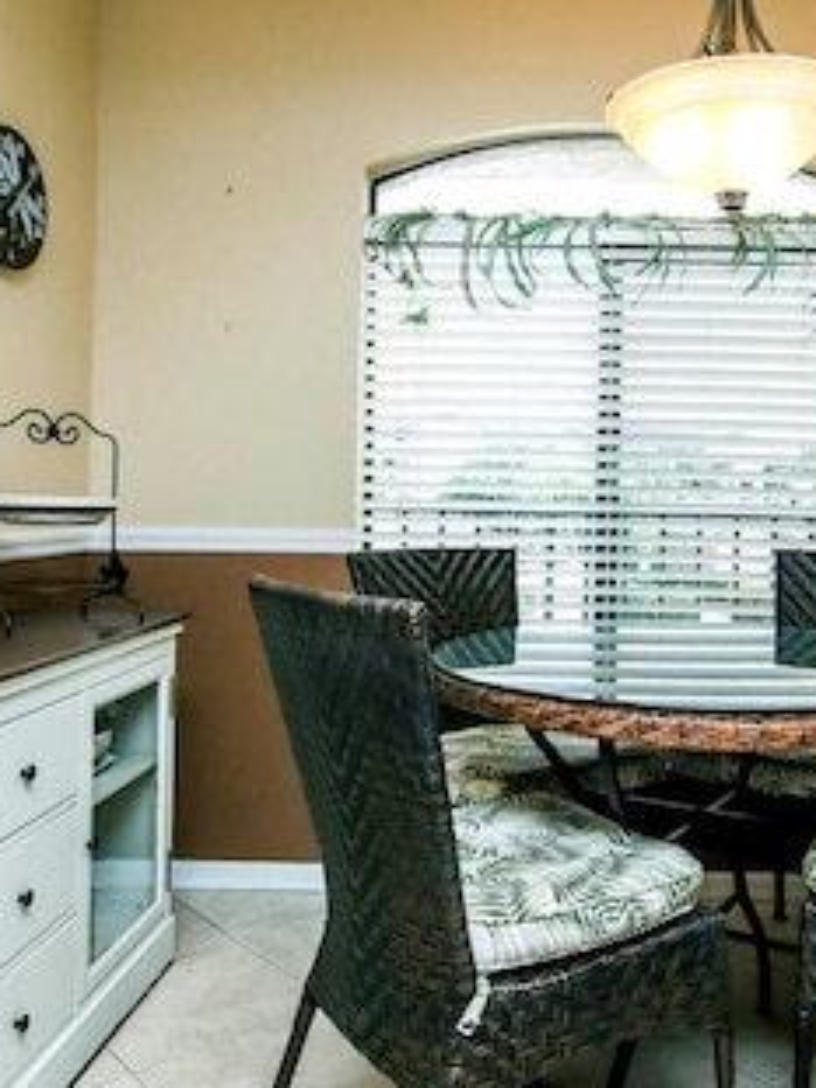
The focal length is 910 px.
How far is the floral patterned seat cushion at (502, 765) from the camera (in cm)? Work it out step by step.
Endpoints: (444, 773), (545, 758)
Actual size ≈ 21.9 cm
Apparent size = sqrt((545 - 444)^2 + (773 - 758)^2) = 102 px
Distance from the camera = focal length * actual size / apparent size = 910 * 21.9 / 102 = 195.4 cm
